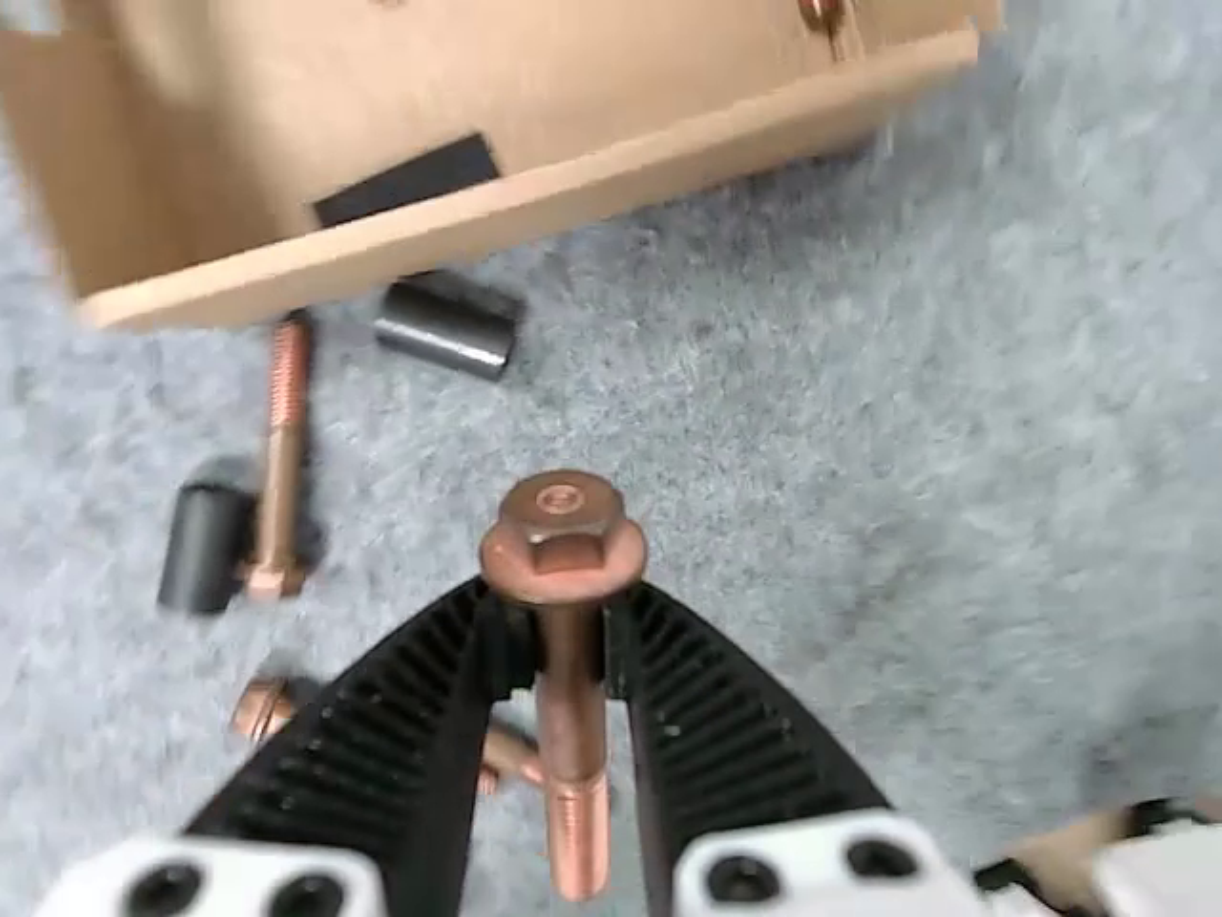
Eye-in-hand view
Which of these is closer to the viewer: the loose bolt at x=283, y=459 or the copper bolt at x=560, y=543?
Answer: The copper bolt is the nearer one.
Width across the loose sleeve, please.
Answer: Roughly 36 mm.
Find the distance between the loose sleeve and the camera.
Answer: Roughly 225 mm from the viewpoint.
